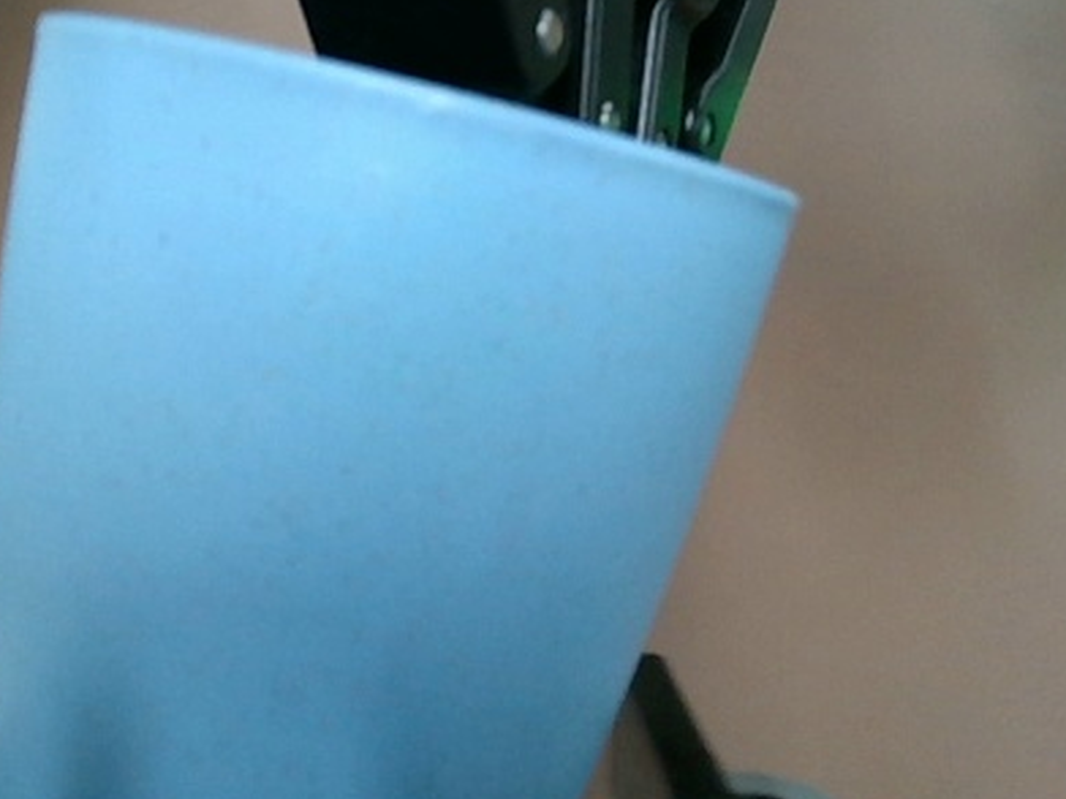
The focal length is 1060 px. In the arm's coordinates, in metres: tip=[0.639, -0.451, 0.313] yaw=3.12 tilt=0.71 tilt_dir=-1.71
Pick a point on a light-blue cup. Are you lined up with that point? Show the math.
Light-blue cup: at (368, 365)
Going straight down, the gripper lands at: (336, 681)
Offset right in the image ≈ 0.000 m
Offset up in the image ≈ -0.001 m
Image right, in the arm's axes = (cos(yaw), sin(yaw)) = (cos(3.12), sin(3.12)) = (-1.000, 0.022)
Image up, in the arm's axes = (-sin(yaw), cos(yaw)) = (-0.022, -1.000)
Move = offset right × image right + offset up × image up = 0.000 × (-1.000, 0.022) + (-0.001) × (-0.022, -1.000) = (0.000, 0.001) m
Goal = tip + move = (0.639, -0.451) + (0.000, 0.001) = (0.639, -0.450) m
Length of the move = √(0.000² + 0.001²) = 0.001 m
Lined up (within 0.02 m)? 0.001 < 0.02, so yes
